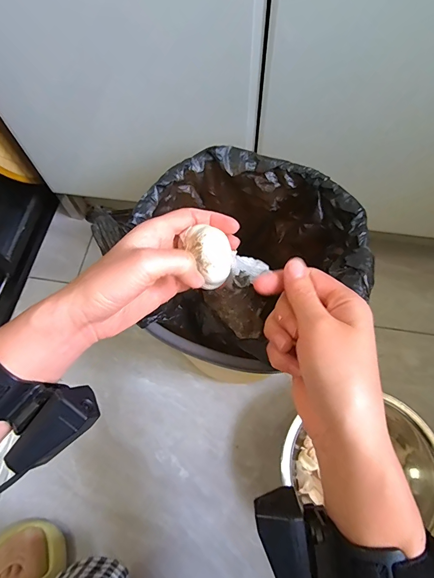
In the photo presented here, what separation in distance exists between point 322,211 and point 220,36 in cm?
47.4

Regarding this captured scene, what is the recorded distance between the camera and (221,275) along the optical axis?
281 mm

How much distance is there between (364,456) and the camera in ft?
0.634

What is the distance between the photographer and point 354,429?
0.642ft

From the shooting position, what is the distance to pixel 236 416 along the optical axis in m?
0.536

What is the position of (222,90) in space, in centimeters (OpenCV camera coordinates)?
(1.2, -40.0, 71.5)

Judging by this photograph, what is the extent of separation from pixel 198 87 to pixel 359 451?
2.360ft

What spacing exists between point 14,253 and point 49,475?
0.360m

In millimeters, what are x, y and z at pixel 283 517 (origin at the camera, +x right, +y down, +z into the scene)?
(41, 140, 217)

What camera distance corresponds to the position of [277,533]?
0.710 ft

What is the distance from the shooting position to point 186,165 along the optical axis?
38.3 centimetres

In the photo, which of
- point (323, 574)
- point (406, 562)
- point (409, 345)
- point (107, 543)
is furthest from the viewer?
point (409, 345)

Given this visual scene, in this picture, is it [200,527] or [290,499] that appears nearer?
[290,499]

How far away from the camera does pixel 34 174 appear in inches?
23.88

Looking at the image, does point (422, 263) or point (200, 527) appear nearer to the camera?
point (200, 527)

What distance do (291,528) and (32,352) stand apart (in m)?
0.200

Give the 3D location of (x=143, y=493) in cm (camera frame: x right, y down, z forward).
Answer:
(-10.4, 28.9, 50.2)

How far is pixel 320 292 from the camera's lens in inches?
9.85

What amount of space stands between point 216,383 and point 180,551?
0.735 ft

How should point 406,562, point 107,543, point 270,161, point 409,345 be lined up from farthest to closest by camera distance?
1. point 409,345
2. point 107,543
3. point 270,161
4. point 406,562

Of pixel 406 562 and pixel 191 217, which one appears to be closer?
pixel 406 562

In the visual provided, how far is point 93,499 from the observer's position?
503mm

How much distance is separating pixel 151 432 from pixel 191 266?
37.3 centimetres
